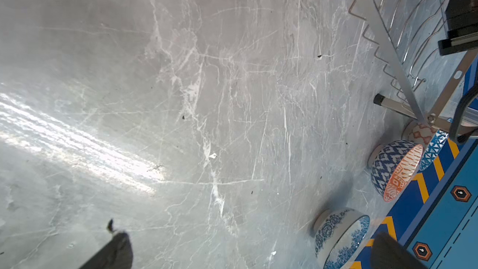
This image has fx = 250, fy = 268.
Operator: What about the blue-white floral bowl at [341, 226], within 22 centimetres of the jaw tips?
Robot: Nope.
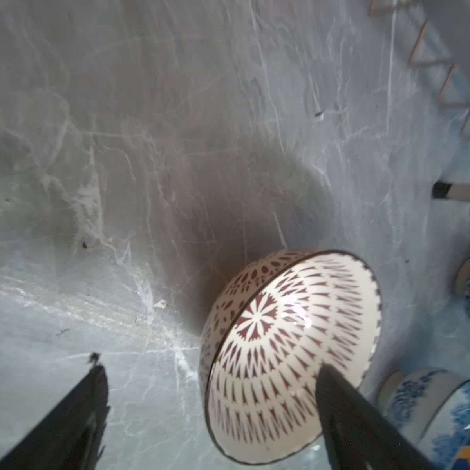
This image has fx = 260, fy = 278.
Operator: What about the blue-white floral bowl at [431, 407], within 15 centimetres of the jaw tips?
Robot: Nope.
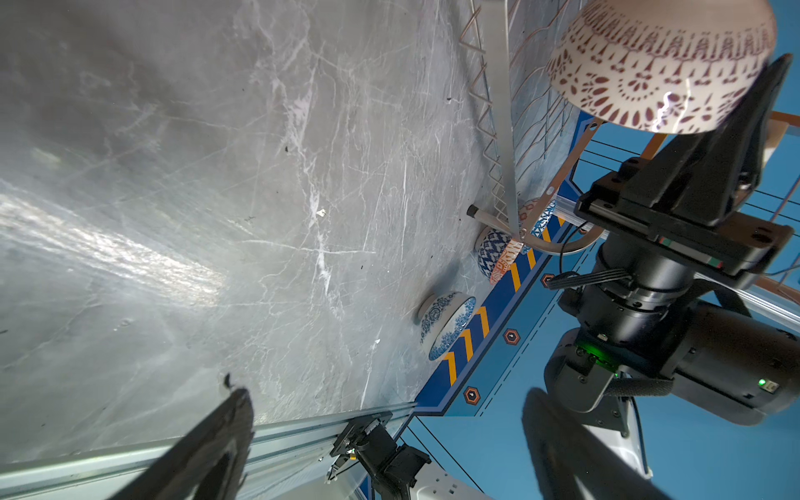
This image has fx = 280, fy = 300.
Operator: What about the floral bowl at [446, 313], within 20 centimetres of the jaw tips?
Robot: Nope.
